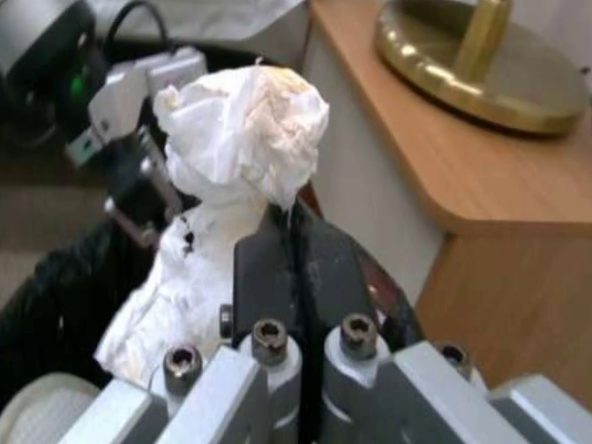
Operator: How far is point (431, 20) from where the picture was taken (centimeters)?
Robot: Approx. 55.2 centimeters
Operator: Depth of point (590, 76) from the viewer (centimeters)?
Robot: Approx. 65.5 centimeters
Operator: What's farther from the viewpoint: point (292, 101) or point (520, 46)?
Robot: Point (520, 46)
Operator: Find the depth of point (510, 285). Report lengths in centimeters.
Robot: Approx. 40.3 centimeters
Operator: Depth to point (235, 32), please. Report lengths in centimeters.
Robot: Approx. 61.0 centimeters
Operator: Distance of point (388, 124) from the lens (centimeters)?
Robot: Approx. 41.4 centimeters
